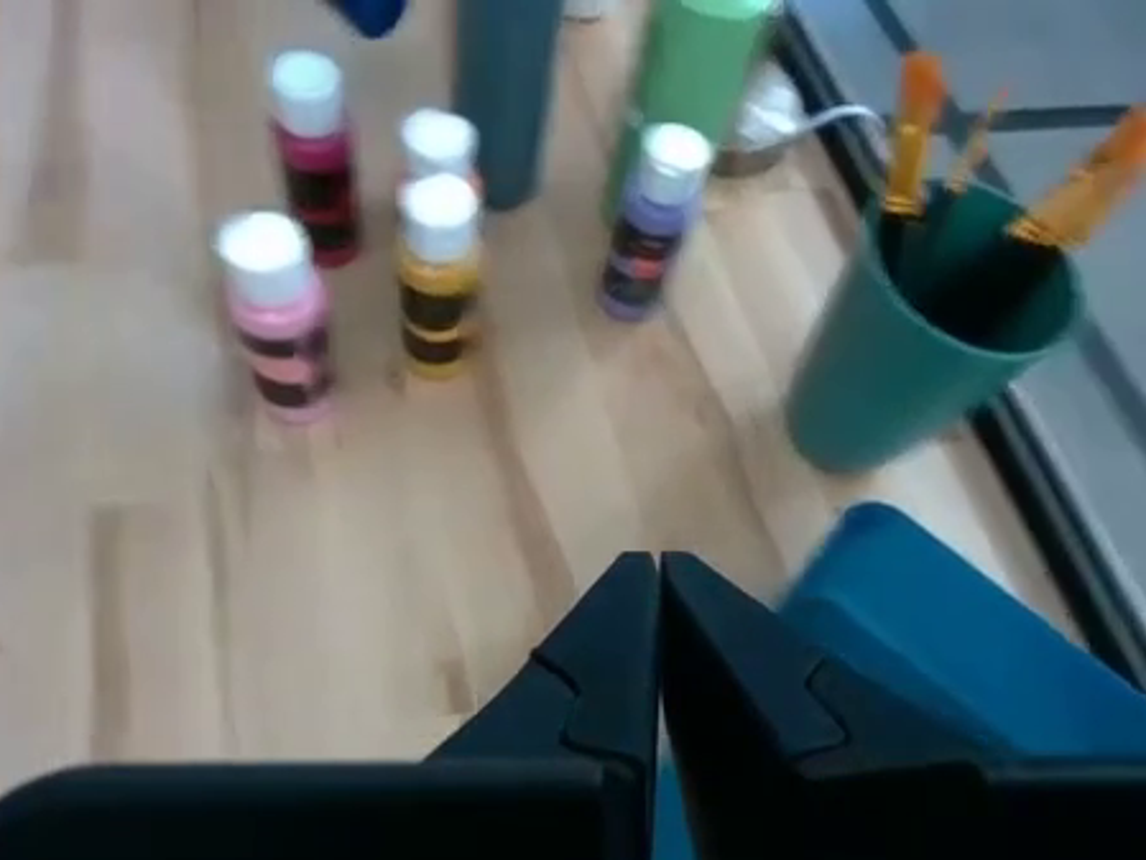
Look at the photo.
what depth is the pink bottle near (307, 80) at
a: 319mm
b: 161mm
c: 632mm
a
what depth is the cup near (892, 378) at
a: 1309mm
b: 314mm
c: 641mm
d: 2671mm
b
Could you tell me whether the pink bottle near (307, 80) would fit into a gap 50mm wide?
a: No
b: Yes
b
